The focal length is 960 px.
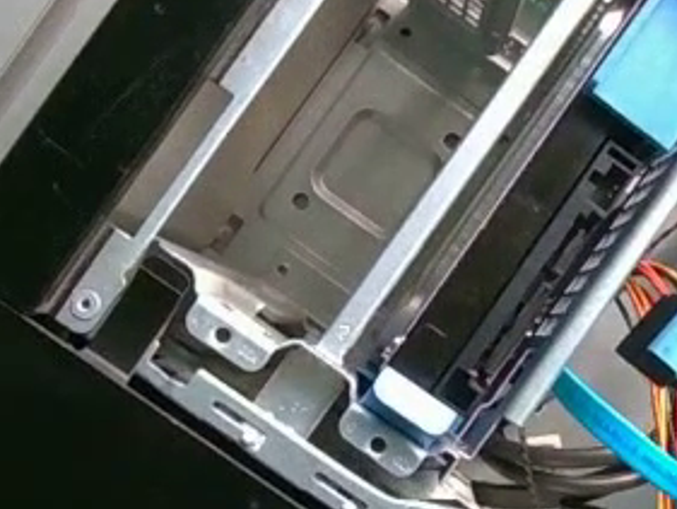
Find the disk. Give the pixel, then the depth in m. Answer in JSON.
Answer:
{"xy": [584, 237], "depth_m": 0.189}

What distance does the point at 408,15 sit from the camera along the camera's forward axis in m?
0.349

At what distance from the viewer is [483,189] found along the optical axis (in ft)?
0.641

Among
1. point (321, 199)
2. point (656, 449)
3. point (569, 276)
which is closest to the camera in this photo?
point (569, 276)

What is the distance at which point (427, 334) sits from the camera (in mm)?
188

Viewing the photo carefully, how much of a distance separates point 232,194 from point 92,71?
157 mm

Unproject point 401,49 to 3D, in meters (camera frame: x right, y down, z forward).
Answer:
(0.023, -0.072, 0.349)

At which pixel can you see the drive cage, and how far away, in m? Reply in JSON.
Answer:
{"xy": [292, 177], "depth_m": 0.347}

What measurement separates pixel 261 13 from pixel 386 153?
0.564ft

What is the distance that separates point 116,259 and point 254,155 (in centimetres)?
14.9

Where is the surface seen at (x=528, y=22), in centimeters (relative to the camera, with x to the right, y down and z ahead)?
(5.8, -7.0, 29.2)

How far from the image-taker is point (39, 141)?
17.4 centimetres

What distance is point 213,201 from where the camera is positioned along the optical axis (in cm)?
30.9

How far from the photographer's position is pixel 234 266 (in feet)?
1.129

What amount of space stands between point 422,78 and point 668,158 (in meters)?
0.165

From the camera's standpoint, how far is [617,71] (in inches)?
7.35

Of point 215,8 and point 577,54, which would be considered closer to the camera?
point 215,8

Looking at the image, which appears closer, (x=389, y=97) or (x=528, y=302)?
(x=528, y=302)

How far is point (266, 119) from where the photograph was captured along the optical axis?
0.315 meters
